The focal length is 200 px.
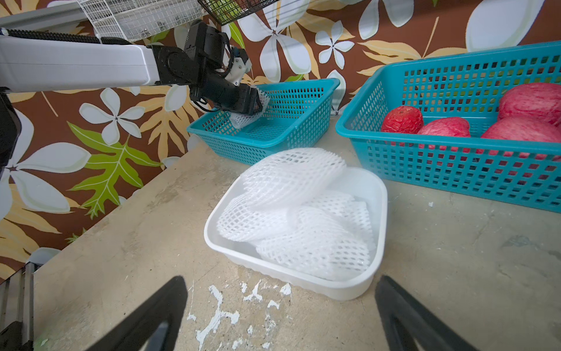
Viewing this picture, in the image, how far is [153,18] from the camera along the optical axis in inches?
18.58

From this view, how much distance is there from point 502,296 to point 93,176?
843mm

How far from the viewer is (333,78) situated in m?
0.459

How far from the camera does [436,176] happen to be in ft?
0.910

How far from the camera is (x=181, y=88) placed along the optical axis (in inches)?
27.77

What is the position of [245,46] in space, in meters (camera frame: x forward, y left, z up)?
(0.636, 0.112, 0.389)

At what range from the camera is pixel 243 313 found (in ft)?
0.845

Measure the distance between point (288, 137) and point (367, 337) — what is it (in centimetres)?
28.2

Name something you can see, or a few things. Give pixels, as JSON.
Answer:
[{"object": "shed foam nets", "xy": [291, 178]}]

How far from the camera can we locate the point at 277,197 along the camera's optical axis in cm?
24.7

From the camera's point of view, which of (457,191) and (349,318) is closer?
(349,318)

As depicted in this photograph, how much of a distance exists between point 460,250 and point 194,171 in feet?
1.908

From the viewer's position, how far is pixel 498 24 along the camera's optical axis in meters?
0.322

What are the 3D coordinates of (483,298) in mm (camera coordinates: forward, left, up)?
(199, -202, -114)

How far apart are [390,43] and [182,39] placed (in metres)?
0.648

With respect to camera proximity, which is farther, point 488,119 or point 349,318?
point 488,119

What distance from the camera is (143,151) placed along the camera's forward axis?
648 millimetres

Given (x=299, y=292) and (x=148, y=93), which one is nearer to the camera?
(x=299, y=292)
